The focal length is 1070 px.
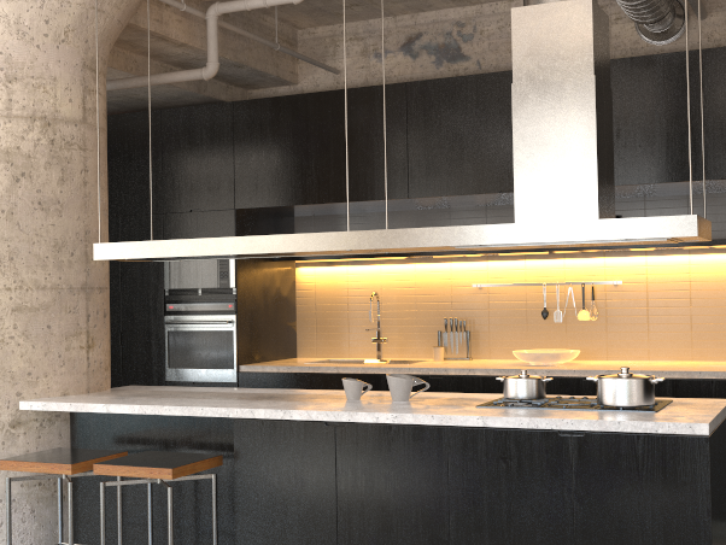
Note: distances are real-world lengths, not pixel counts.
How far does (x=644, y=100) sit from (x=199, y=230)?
352 centimetres

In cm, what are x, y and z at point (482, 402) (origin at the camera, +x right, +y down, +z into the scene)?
(58, 63, 523)

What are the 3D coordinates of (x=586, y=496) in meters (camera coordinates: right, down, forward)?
(0.92, 0.92, 4.45)

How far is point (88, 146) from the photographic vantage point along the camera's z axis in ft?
20.1

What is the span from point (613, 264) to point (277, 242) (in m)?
3.67

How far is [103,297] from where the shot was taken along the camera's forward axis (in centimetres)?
625

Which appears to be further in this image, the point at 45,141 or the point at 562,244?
the point at 45,141

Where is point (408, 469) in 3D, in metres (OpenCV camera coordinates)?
(0.20, 0.88, 4.77)

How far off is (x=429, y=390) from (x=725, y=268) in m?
2.32

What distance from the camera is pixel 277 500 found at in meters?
5.03

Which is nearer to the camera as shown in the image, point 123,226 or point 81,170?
point 81,170

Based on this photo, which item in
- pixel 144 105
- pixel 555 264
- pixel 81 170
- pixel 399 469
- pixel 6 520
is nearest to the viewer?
pixel 399 469

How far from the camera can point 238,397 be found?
18.7 ft

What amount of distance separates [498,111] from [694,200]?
166 cm

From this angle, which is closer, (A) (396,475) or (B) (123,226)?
(A) (396,475)

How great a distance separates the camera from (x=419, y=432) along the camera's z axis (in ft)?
15.6

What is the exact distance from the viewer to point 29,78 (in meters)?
5.86

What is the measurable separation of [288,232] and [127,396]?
3.50 m

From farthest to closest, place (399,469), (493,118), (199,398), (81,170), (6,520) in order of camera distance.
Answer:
(493,118), (81,170), (199,398), (6,520), (399,469)

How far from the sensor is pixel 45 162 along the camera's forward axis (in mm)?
5898

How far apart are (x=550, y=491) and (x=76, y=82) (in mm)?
3498

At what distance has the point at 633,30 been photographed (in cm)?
812

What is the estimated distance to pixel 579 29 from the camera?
4782 millimetres
